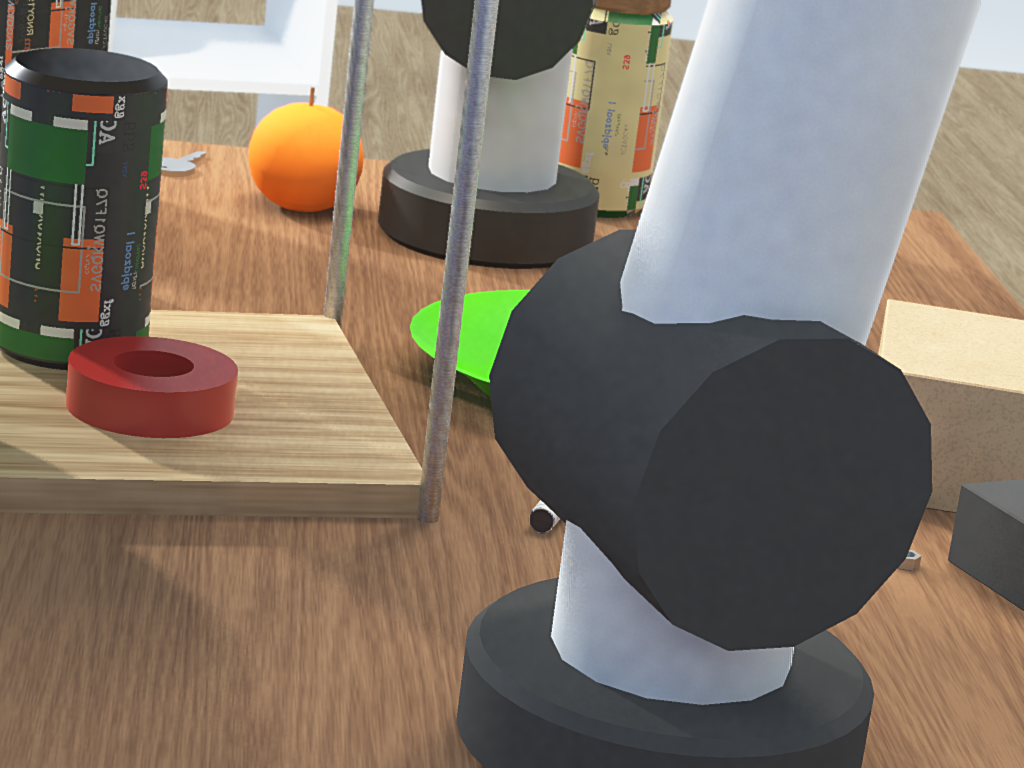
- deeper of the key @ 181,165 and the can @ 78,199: The key
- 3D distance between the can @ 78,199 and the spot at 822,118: 404 mm
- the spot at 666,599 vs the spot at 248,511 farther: The spot at 248,511
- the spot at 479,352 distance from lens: 1211 mm
